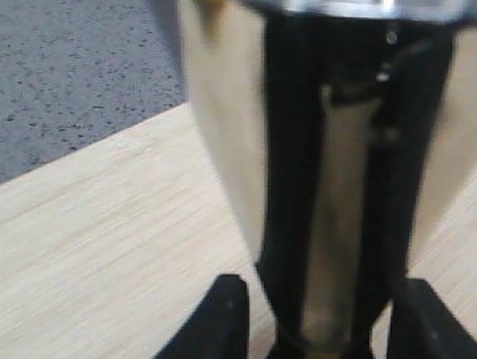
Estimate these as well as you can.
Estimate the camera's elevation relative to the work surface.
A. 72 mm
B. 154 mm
B
